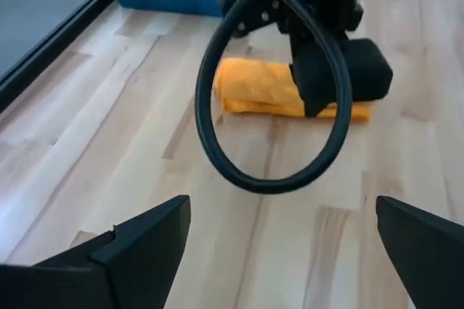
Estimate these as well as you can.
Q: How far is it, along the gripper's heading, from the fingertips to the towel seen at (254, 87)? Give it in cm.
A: 24.0
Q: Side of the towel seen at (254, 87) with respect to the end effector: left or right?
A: left
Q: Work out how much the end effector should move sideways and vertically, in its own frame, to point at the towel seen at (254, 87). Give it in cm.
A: left 1.5, then up 2.1
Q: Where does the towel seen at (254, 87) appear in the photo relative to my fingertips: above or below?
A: above
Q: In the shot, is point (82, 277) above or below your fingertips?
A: below
